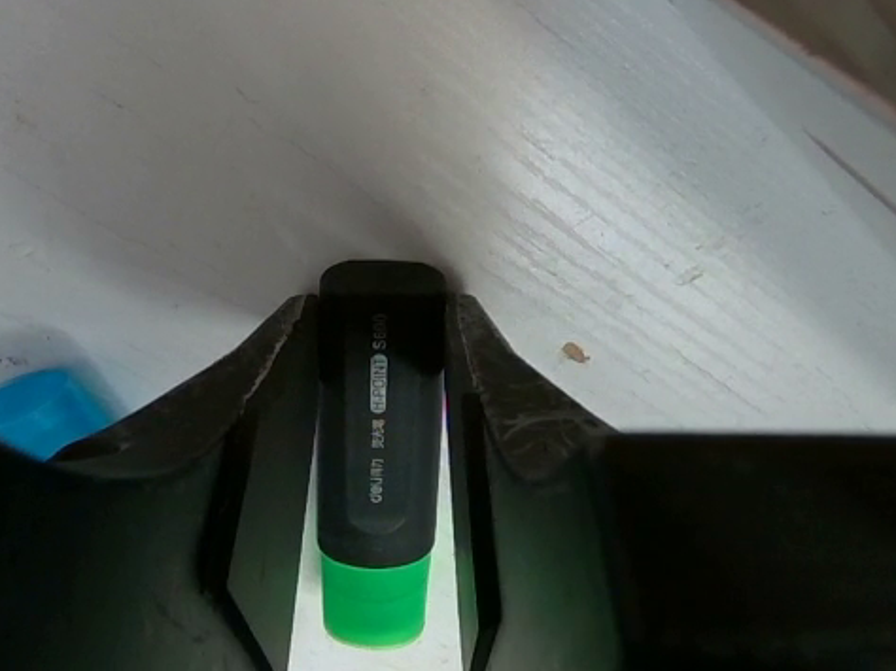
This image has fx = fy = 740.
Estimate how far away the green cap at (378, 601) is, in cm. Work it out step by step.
Physical size ≈ 2.3 cm
Endpoints: (324, 601), (424, 601)
Apparent size = 424 − 324 = 100 px
Distance = focal length × physical size / apparent size = 740 × 2.3 / 100 = 17.0 cm
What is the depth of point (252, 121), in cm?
12.9
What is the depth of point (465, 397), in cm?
9.4
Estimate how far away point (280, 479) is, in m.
0.098
